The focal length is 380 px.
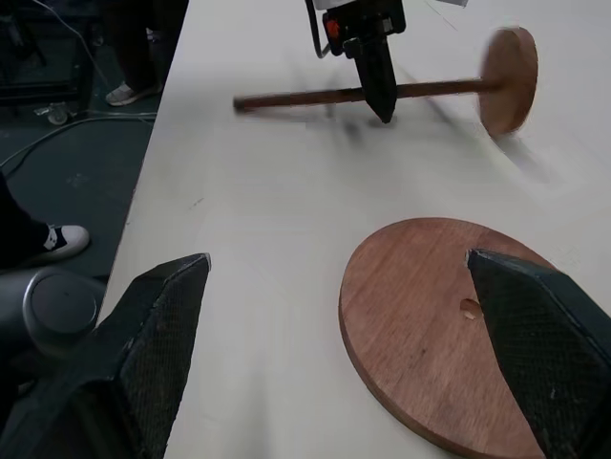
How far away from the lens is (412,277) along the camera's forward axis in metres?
0.214

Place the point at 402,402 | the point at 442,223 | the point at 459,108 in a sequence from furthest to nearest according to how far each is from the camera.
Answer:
the point at 459,108 → the point at 442,223 → the point at 402,402

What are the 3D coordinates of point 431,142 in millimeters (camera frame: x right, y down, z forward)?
(114, -76, 329)

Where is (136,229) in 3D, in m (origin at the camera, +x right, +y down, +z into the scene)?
(-0.106, 0.000, 0.243)

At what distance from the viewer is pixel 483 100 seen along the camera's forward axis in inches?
13.60

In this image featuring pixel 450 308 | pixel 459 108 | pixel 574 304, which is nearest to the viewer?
pixel 574 304

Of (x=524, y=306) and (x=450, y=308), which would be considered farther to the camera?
(x=450, y=308)

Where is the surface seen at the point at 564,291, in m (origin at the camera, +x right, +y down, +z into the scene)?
(0.049, 0.011, 0.069)

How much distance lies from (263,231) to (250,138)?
0.352 ft

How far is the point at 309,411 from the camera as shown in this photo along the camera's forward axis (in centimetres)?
17.3

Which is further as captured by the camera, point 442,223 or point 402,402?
point 442,223

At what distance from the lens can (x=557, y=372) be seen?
0.218 ft

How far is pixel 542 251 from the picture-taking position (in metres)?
0.250

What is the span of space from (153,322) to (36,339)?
29.6cm

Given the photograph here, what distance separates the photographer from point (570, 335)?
6.3 centimetres

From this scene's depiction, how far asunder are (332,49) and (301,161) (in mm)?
108

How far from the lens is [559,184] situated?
11.95 inches

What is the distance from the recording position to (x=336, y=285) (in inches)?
8.71

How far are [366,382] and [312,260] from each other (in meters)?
0.079

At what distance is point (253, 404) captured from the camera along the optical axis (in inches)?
6.83

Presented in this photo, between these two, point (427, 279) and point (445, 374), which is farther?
point (427, 279)

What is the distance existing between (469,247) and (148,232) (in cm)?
20.2

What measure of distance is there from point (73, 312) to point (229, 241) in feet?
0.602
